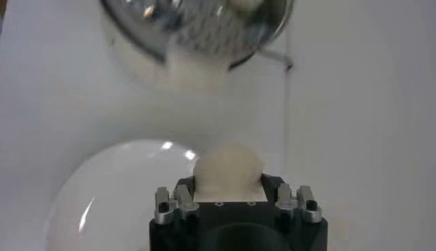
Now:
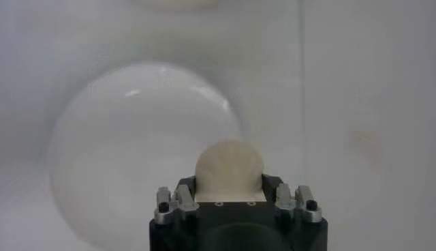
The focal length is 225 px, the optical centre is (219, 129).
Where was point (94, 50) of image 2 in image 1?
[103, 122]
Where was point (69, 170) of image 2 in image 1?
[65, 229]
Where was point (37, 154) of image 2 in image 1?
[39, 213]
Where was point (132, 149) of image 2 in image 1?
[125, 210]
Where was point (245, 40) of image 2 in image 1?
[236, 115]
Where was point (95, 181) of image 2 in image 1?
[86, 240]
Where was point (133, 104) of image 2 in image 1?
[130, 171]
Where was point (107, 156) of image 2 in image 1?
[102, 217]
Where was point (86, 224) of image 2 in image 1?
out of view
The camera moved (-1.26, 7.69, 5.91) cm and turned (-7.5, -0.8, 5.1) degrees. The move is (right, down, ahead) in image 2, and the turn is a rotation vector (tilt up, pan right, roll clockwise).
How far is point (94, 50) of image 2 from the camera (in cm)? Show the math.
Same point in image 1: (103, 122)
Lens distortion: small
Without the rotation = (103, 122) rotated by (7.5, 0.8, -5.1) degrees = (104, 103)
Parallax in y = 103 − 50 = 53 px
Pixels from centre = 103 − 129 = -26 px
Depth = (focal length × move down − pixels from centre × move ahead) ÷ parallax = (225 × 7.69 − (-26) × 5.91) ÷ 53 = (1730.25 − (-153.66)) ÷ 53 = 1883.91 ÷ 53 = 35.5 cm
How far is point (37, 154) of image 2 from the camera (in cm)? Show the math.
Same point in image 1: (39, 213)
Lens distortion: small
Without the rotation = (39, 213) rotated by (7.5, 0.8, -5.1) degrees = (58, 195)
Parallax in y = 195 − 154 = 41 px
Pixels from centre = 195 − 129 = 66 px
Depth = (focal length × move down − pixels from centre × move ahead) ÷ parallax = (225 × 7.69 − 66 × 5.91) ÷ 41 = (1730.25 − 390.06) ÷ 41 = 1340.19 ÷ 41 = 32.7 cm
